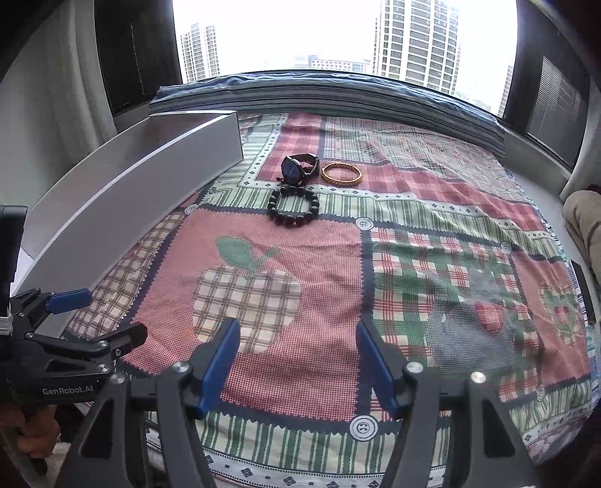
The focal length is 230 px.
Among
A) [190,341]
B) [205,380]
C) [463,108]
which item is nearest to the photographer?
[205,380]

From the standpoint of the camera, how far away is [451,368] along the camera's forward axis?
16.1 cm

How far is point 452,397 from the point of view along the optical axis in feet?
0.190

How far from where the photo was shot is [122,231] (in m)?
0.241

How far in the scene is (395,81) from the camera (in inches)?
19.89

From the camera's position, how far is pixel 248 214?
297 mm

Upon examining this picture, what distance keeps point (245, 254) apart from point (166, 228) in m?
0.134

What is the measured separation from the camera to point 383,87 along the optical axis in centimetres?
46.1

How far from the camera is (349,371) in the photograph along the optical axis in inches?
6.74

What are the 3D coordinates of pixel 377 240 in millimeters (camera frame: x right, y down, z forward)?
(95, -22, 260)

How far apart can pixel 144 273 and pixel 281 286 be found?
17.1cm

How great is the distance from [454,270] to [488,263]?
0.239 ft

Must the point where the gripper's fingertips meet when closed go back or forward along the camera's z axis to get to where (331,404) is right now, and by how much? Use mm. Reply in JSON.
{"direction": "forward", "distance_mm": 26}

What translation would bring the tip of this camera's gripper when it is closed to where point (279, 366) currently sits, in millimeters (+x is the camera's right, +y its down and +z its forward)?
(-15, 50, 43)

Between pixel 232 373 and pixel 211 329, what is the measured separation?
1.88 inches

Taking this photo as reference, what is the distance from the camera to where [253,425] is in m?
0.143

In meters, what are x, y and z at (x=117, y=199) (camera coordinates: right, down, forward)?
(-0.222, -0.074, 0.215)

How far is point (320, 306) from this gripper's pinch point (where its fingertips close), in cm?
8.5

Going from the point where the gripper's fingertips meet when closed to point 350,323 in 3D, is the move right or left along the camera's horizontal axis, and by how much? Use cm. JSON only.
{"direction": "right", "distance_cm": 4.8}

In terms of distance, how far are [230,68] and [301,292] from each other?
83.9 centimetres

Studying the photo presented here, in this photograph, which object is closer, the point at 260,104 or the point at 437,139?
the point at 437,139

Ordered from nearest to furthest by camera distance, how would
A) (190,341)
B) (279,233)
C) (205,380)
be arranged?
(205,380) < (190,341) < (279,233)

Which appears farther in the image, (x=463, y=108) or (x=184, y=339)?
(x=463, y=108)

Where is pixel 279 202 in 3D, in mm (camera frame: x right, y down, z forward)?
(-24, -79, 311)

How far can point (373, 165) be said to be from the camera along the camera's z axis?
37.4cm

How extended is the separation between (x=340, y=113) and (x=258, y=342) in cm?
59.9

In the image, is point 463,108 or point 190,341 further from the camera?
point 463,108
